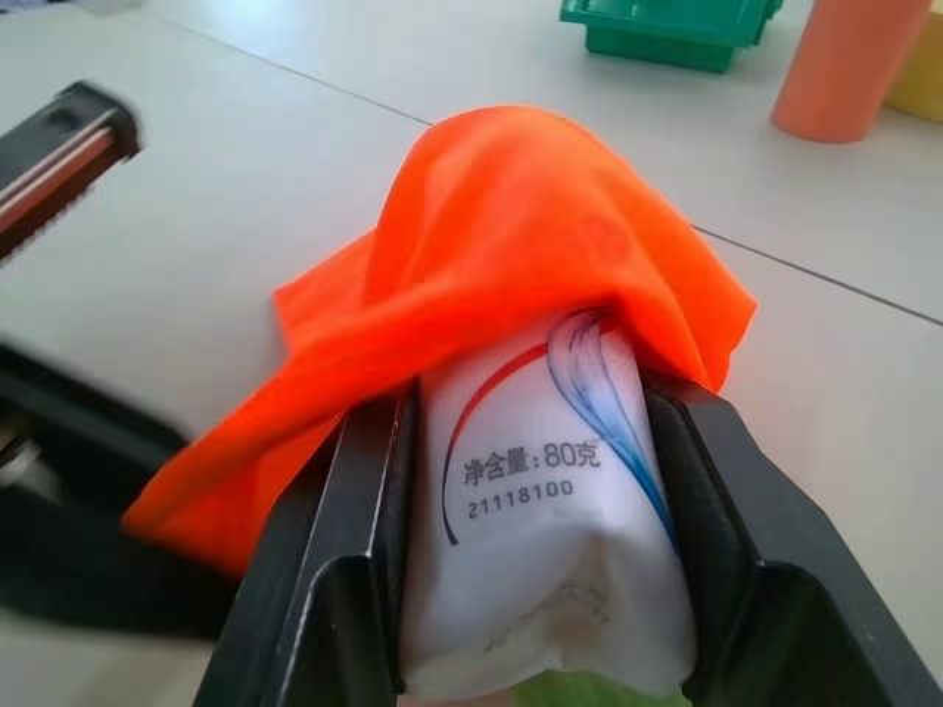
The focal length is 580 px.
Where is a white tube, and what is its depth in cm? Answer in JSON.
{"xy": [538, 516], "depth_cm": 5.9}
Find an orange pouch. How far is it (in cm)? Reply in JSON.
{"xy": [501, 249], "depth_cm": 8.0}
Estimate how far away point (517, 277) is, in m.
0.08
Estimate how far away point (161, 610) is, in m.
0.08
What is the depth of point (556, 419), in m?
0.07
